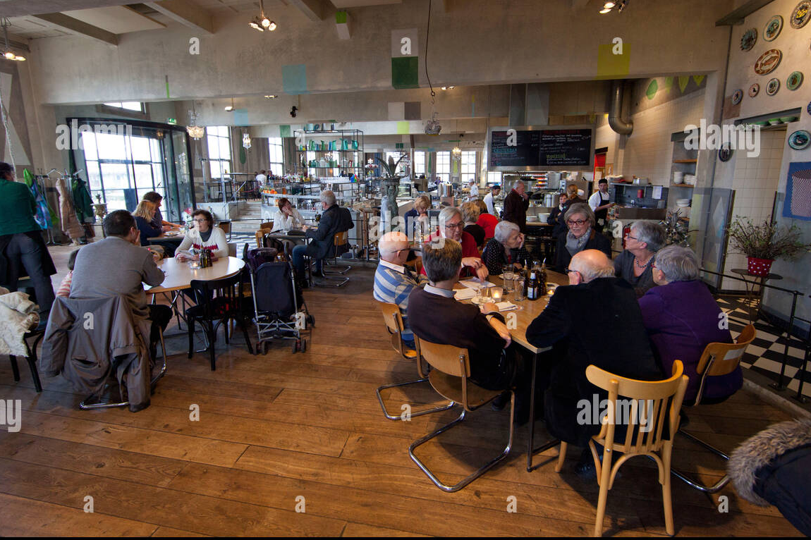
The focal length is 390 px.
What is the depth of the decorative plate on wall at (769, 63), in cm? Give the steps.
Edge pixels: (756, 74), (779, 50)
Actual span ≈ 37.9 cm
Span in pixels = sqrt((779 - 756)^2 + (74 - 50)^2) = 33 px
Depth = focal length * actual span / span in pixels = 390 * 37.9 / 33 = 447.9 cm
